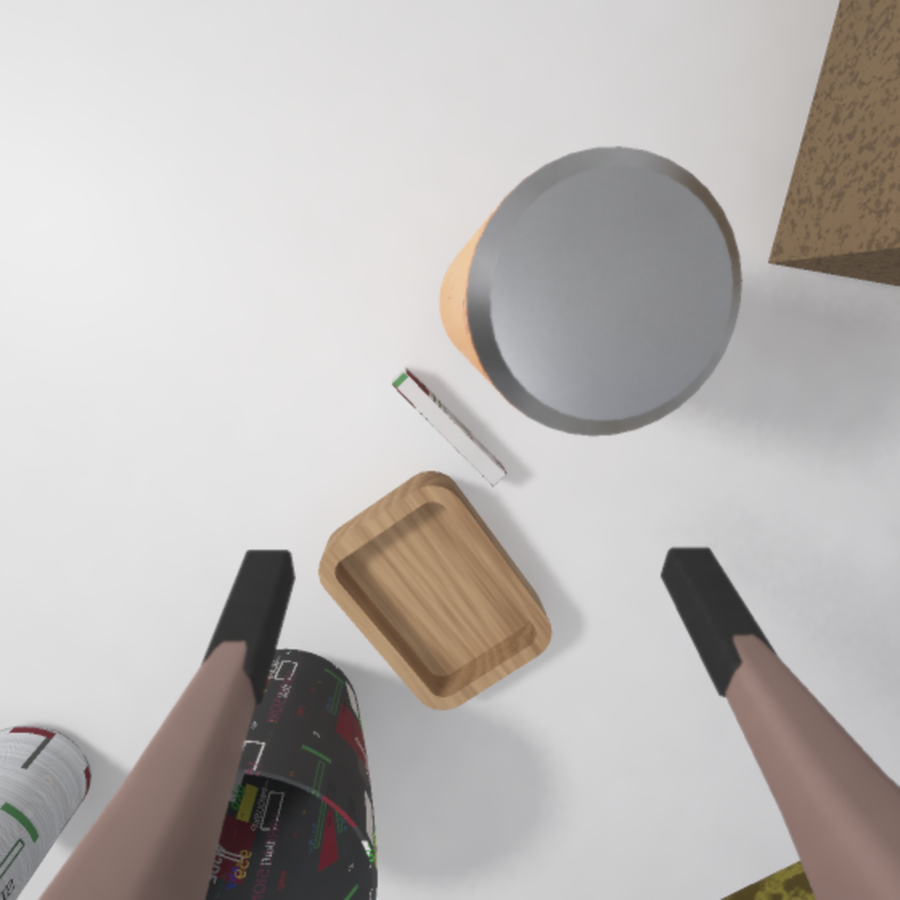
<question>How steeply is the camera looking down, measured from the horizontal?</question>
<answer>~75 degrees</answer>
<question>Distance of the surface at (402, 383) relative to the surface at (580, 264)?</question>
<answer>~13 cm</answer>
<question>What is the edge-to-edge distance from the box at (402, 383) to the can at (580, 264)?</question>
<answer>~2 cm</answer>
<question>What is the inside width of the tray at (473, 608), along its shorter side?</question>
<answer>~5 cm</answer>
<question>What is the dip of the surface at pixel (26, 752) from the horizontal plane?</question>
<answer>~90 degrees</answer>
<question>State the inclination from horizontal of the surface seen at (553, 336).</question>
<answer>~0 degrees</answer>
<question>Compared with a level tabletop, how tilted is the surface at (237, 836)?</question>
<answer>~79 degrees</answer>
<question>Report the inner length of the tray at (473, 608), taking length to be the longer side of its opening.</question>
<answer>~8 cm</answer>
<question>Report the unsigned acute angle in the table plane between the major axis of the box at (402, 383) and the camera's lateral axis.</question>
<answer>~46 degrees</answer>
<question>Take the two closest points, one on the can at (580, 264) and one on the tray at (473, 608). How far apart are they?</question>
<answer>~5 cm</answer>
